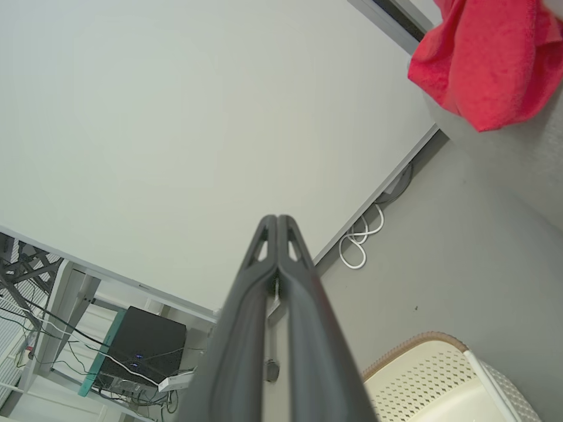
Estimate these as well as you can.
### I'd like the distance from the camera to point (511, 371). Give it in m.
The depth is 0.429m.

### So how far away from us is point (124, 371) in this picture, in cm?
Roughly 162.9cm from the viewpoint.

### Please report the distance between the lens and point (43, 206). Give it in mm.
Estimated at 774mm.

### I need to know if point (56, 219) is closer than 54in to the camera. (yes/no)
Yes.

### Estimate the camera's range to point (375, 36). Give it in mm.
Looks like 614mm.

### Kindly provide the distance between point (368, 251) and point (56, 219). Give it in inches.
The distance is about 35.6in.

